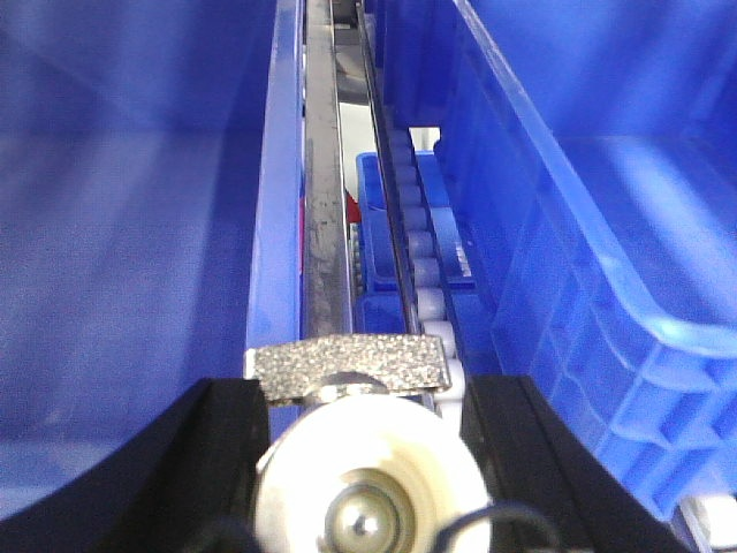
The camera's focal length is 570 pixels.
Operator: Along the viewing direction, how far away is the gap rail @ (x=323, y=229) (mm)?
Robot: Roughly 411 mm.
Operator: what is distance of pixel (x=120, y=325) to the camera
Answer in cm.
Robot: Around 40.8 cm.
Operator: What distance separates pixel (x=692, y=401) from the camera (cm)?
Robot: 23.1 cm or so.
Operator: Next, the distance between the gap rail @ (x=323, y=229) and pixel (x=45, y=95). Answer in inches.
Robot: It's about 13.3 in.
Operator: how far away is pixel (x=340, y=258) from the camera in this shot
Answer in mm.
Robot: 396 mm.
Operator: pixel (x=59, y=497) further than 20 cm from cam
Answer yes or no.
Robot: No
